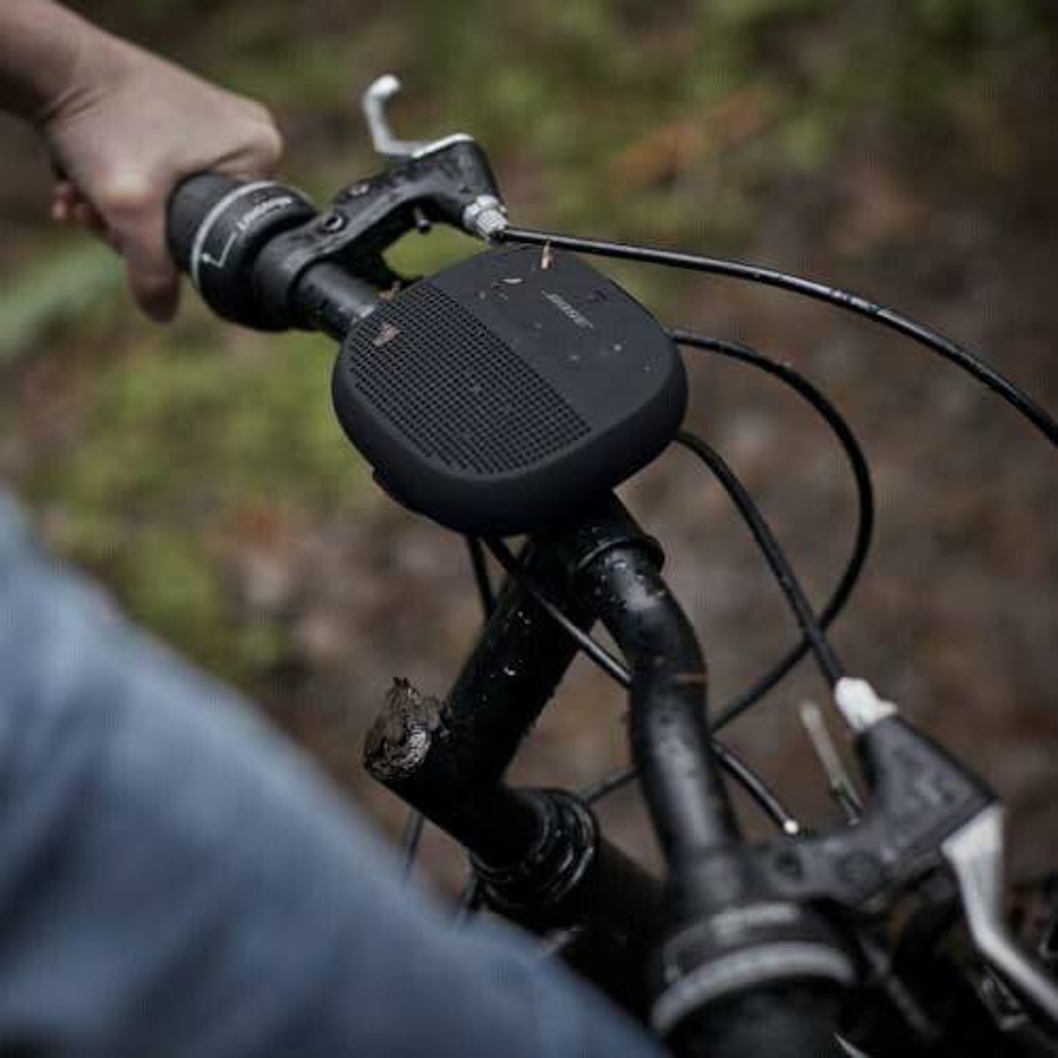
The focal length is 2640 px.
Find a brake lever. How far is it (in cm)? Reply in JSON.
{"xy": [386, 208], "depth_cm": 84.3}
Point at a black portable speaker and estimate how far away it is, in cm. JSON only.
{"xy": [508, 390], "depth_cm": 74.3}
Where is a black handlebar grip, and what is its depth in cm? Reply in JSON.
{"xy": [231, 240], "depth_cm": 85.6}
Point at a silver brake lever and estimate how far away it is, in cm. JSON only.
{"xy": [386, 132], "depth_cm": 88.5}
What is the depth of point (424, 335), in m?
0.77
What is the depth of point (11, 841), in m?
0.57
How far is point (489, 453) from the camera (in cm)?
73.1
